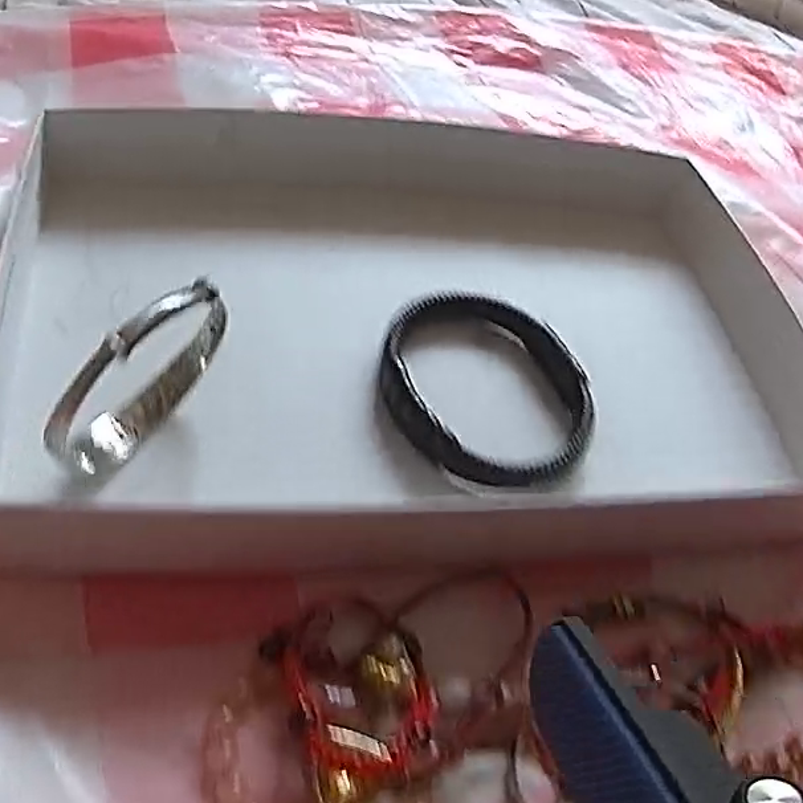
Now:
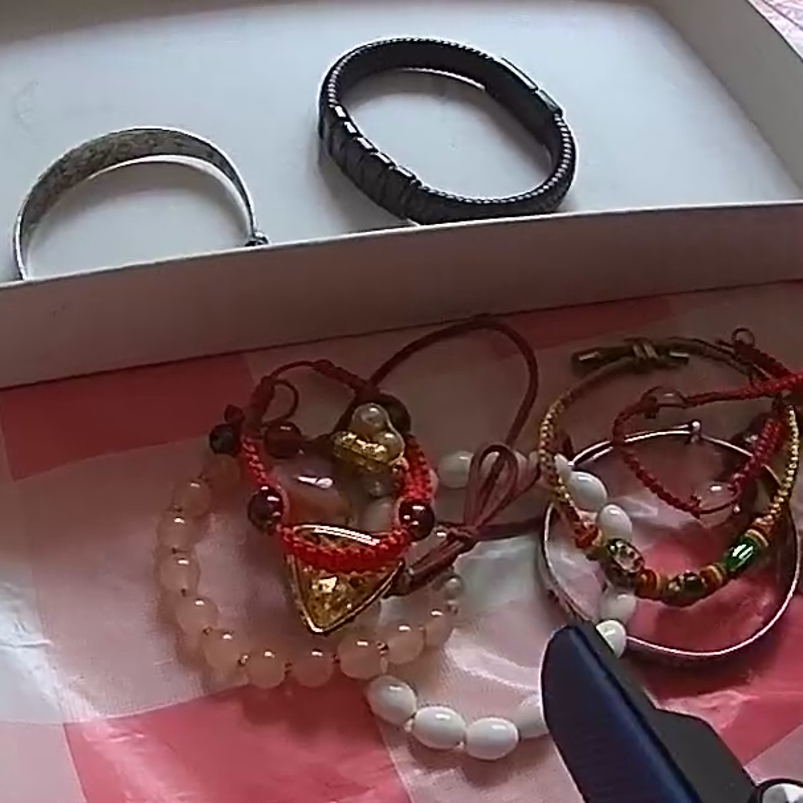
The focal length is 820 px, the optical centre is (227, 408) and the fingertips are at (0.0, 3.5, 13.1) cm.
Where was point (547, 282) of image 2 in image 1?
[552, 541]
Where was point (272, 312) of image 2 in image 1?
[321, 547]
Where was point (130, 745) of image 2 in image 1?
out of view
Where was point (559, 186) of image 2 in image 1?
[575, 455]
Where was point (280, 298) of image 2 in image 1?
[328, 539]
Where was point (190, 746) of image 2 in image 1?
out of view
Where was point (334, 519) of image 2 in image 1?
[351, 724]
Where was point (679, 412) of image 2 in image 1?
[643, 663]
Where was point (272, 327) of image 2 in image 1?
[319, 557]
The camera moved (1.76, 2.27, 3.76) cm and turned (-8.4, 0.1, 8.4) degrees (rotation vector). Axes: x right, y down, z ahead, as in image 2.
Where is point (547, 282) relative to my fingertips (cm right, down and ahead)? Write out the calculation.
Same point in image 1: (552, 541)
Lens distortion: too large to triangulate
Estimated depth ≈ 18.3 cm
Right of the camera ≈ 7.6 cm
Down from the camera ≈ -3.0 cm
From the fingertips = (right, down, depth) − fingertips = (7.6, -3.0, 18.3) − (0.0, 3.5, 13.1) = (7.6, -6.5, 5.2) cm
Between the fingers? no
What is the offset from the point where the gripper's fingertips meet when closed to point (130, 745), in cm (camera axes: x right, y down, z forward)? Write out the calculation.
Same point in image 1: out of view, so can't triangulate
Estimated depth ≈ 13.6 cm
Right of the camera ≈ -1.7 cm
Down from the camera ≈ 6.0 cm
From the fingertips = (right, down, depth) − fingertips = (-1.7, 6.0, 13.6) − (0.0, 3.5, 13.1) = (-1.7, 2.5, 0.5) cm
Between the fingers? no
